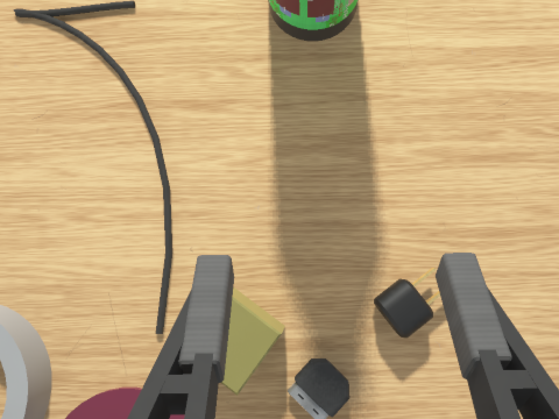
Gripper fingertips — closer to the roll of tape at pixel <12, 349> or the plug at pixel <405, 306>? the plug
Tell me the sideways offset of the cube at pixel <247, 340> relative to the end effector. 3.5 cm left
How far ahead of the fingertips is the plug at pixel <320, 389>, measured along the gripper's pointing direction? 4.4 cm
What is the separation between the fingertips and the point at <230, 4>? 25.4 cm
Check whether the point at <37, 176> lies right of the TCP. no
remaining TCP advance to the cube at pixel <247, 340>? 5.4 cm
